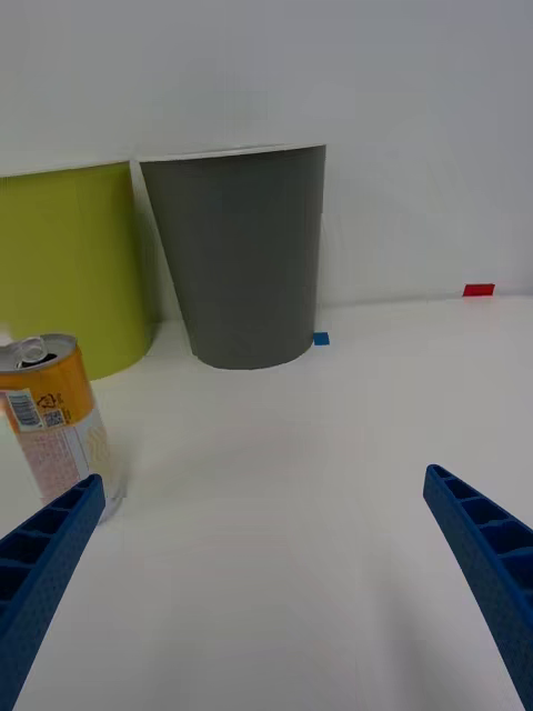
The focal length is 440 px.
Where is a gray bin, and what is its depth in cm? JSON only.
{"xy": [243, 256], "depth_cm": 42.9}
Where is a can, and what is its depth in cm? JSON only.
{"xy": [47, 393], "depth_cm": 25.7}
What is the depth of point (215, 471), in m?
0.352
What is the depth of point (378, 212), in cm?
59.4
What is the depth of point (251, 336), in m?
0.479
